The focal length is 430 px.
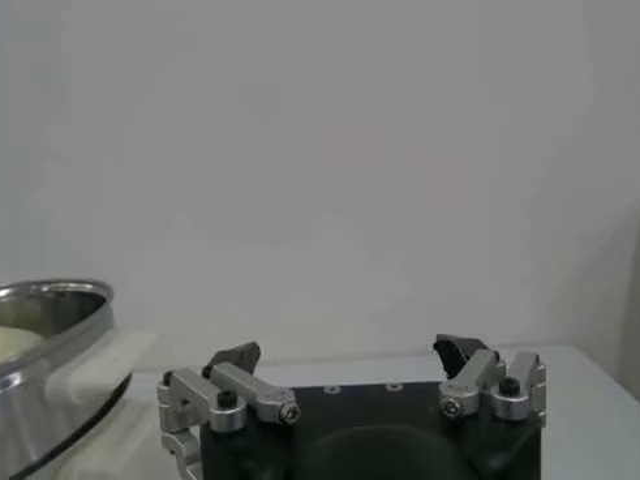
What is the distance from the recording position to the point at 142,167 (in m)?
0.650

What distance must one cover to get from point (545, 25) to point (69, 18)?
66.2 centimetres

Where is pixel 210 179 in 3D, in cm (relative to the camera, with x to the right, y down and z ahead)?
(-16.5, -9.1, 65.2)

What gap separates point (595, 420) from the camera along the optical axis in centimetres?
48.6

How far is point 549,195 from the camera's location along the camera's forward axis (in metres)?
0.640

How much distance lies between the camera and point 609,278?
2.183 ft

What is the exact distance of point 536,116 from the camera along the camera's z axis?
61.6cm

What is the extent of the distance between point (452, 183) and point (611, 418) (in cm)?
36.0

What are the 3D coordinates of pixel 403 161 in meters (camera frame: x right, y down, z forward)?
(0.124, -0.117, 0.637)

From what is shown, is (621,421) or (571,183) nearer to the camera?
(621,421)

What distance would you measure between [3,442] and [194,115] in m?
0.482

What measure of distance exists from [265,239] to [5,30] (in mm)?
468

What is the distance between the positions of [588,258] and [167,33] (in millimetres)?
711

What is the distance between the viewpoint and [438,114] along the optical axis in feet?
2.036

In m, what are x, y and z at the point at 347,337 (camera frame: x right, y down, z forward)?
(0.045, 0.159, 0.703)

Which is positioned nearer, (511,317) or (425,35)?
(425,35)

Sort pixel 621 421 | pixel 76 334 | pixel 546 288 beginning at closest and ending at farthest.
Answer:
pixel 76 334
pixel 621 421
pixel 546 288

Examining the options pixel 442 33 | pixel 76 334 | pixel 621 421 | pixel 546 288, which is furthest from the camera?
pixel 546 288

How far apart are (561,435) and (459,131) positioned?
0.413 metres

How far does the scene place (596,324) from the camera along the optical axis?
682 mm

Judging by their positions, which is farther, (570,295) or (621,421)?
(570,295)

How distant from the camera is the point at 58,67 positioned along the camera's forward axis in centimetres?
62.0

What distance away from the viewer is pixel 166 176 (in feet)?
2.140
